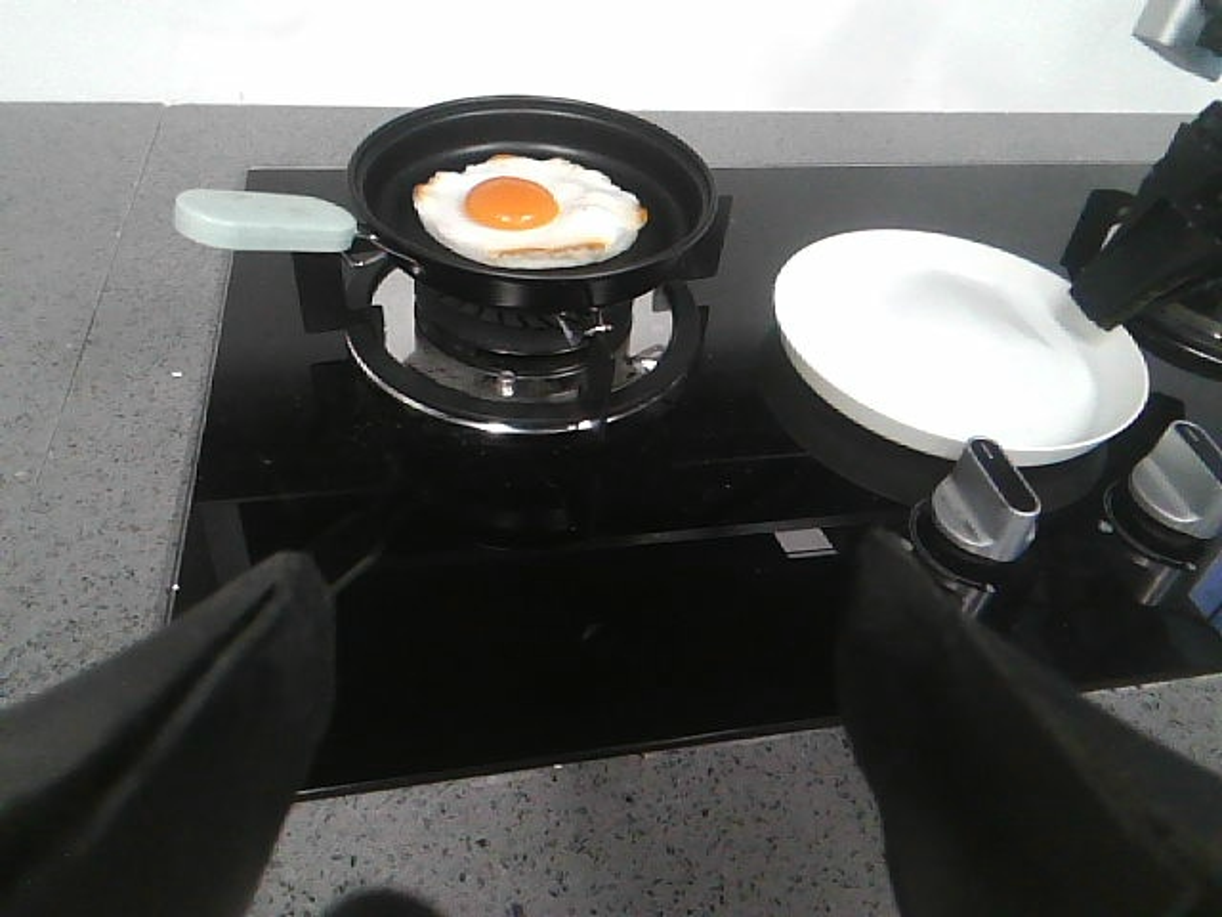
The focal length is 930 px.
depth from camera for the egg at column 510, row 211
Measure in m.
approximately 0.418 metres
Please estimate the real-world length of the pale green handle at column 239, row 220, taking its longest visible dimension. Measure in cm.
approximately 6.2 centimetres
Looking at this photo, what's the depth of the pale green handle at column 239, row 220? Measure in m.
approximately 0.320 metres
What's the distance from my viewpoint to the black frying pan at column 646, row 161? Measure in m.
approximately 0.468 metres
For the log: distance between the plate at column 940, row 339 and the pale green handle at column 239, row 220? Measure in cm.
approximately 35.1 centimetres
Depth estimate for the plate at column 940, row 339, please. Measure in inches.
approximately 19.7 inches
